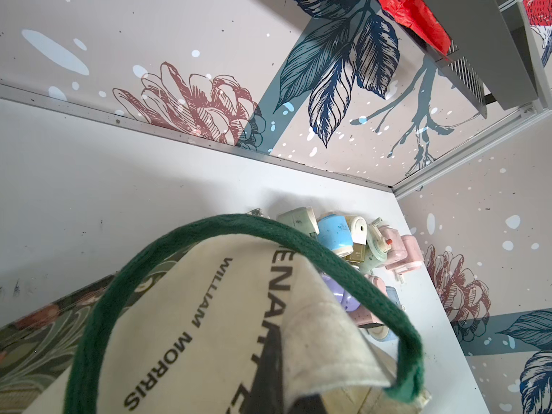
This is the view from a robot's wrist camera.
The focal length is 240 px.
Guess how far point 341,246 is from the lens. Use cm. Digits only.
41.8
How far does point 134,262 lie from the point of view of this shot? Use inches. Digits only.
4.3
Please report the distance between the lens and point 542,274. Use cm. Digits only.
58.5
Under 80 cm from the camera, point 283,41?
yes
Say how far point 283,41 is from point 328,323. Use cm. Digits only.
39.1
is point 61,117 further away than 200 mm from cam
yes
